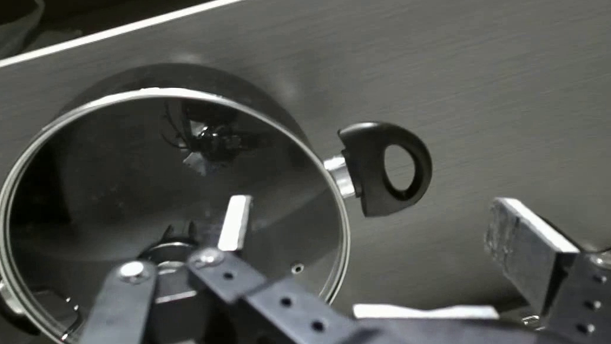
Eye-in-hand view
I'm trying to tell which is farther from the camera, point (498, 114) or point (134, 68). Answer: Point (498, 114).
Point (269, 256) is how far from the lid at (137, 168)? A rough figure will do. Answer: 144 mm.
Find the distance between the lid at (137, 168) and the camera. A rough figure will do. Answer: 387 mm.
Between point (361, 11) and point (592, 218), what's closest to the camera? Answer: Point (361, 11).
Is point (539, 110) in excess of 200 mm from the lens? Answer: Yes.
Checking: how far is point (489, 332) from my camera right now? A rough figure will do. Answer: 94 mm.
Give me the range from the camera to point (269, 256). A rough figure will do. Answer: 380 mm.
